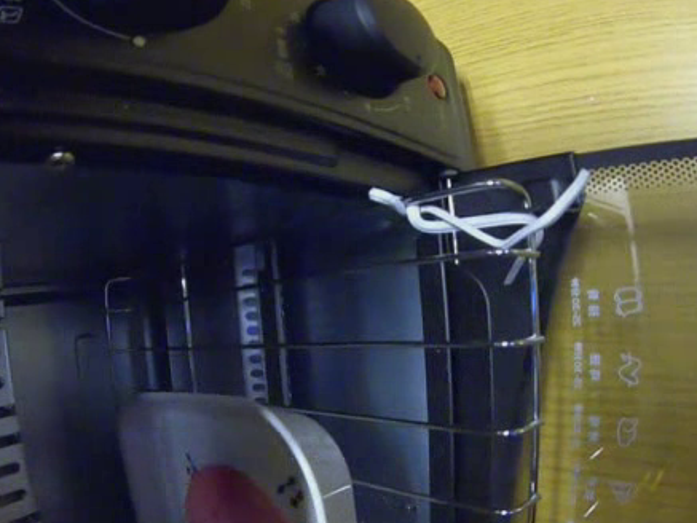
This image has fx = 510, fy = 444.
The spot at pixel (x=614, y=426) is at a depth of 5.7 inches.
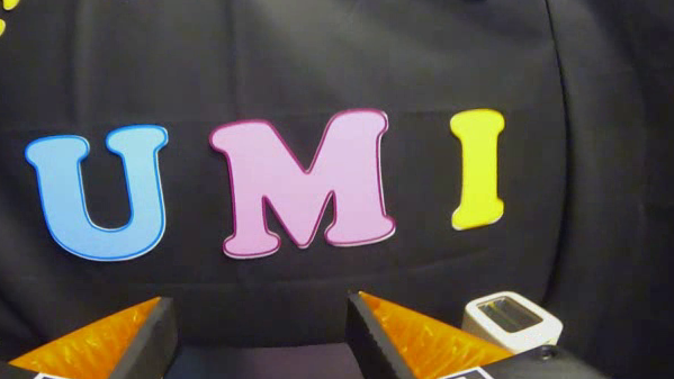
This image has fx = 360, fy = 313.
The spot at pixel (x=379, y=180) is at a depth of 29.5 inches.
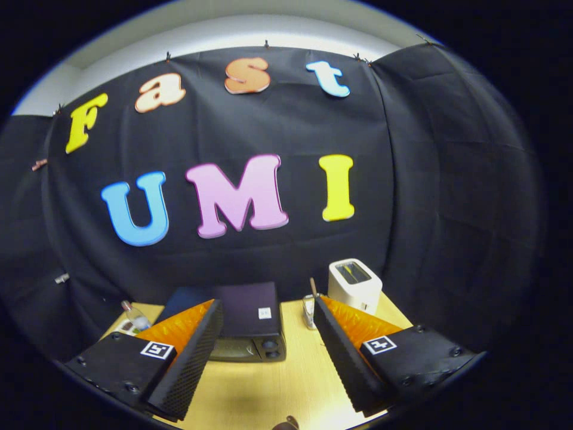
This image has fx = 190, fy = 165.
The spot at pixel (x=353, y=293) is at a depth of 19.1 inches.
